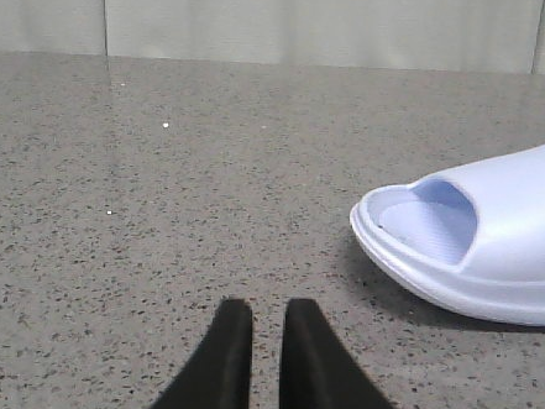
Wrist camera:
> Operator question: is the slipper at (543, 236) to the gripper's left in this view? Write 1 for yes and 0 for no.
0
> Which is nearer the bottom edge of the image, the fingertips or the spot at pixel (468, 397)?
The spot at pixel (468, 397).
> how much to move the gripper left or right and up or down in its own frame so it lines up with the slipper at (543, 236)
0.113m right / 0.041m down.
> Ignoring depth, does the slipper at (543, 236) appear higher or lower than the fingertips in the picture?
Higher.
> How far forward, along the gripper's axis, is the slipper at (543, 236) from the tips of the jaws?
0.125m forward.
